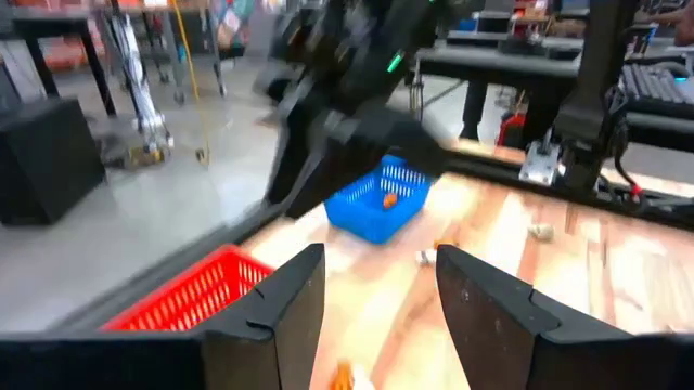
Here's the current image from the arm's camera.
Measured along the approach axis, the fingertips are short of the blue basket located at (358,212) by 31.6cm.
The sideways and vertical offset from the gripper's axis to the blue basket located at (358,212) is 0.1cm to the left and 11.4cm down.
